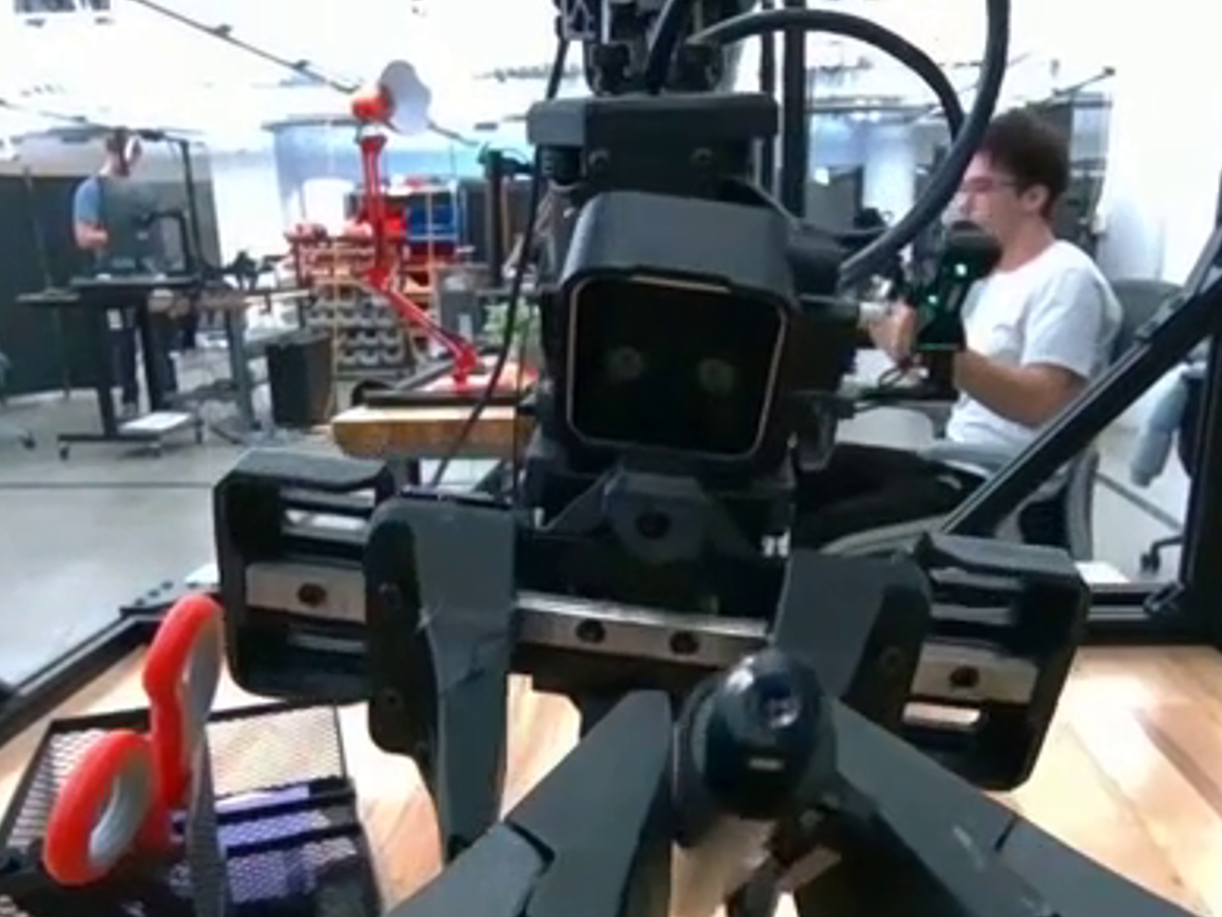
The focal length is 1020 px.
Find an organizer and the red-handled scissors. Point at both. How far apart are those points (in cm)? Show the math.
Organizer: pixel (266, 877), depth ≈ 41.0 cm
Red-handled scissors: pixel (124, 789), depth ≈ 26.1 cm
Difference across the image ≈ 7.1 cm
Depth difference = 41.0 - 26.1 = 14.9 cm
Straight-line distance = √(difference across the image² + depth difference²) = √(7.1² + 14.9²) = 16.5 cm
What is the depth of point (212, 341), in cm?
527.8
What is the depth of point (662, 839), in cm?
8.2
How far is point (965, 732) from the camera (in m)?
0.221
